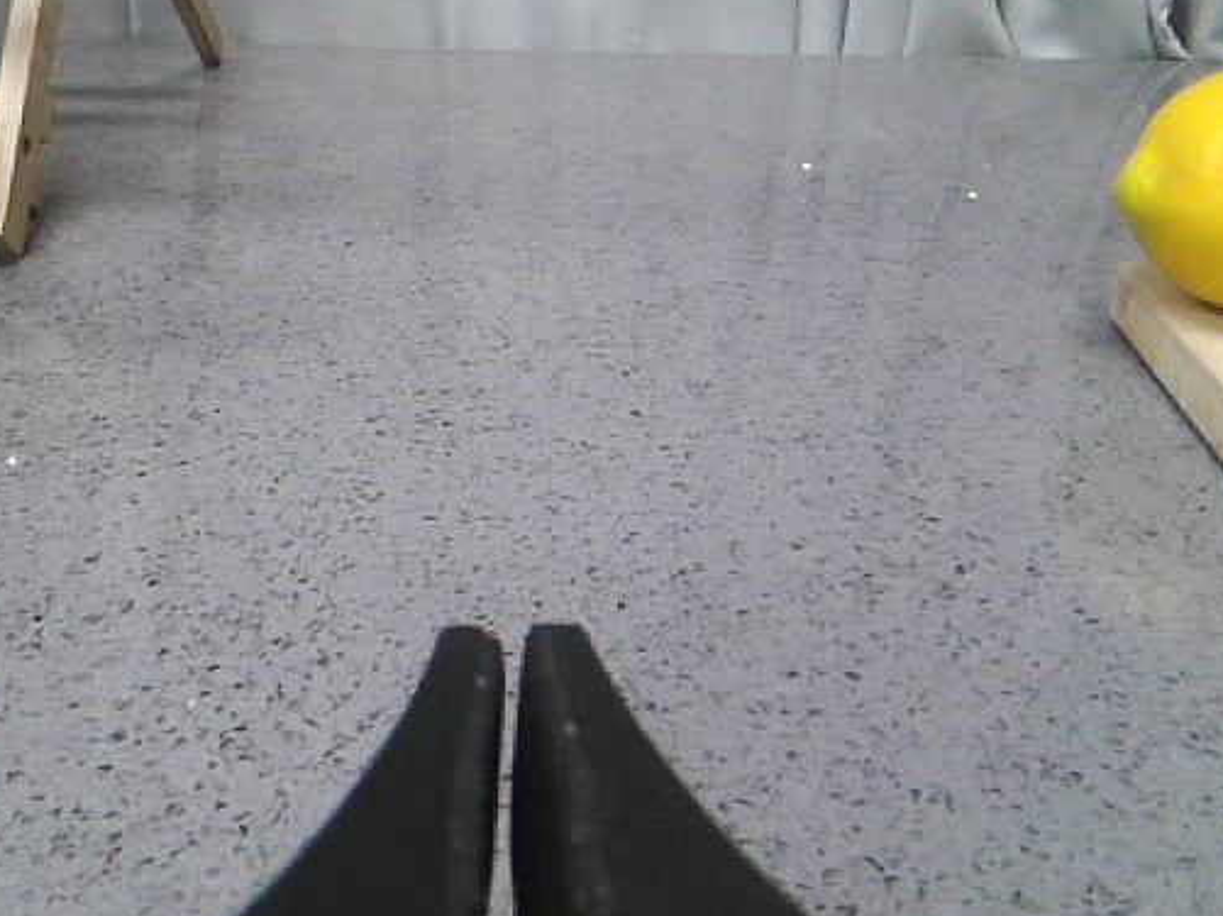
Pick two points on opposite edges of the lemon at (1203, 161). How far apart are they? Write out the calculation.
Real span ≈ 5.5 cm
Endpoints: (1203, 81), (1203, 299)
Span in the image = 299 - 81 = 218 px
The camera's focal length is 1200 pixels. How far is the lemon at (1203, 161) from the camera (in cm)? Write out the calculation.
Distance = focal length · real span / span in the image = 1200 · 5.5 / 218 = 30.3 cm
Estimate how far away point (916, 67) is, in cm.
64.0
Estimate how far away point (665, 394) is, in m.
0.322
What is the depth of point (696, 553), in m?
0.259
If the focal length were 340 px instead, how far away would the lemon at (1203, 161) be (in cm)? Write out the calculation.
Distance = focal length · real span / span in the image = 340 · 5.5 / 218 = 8.6 cm
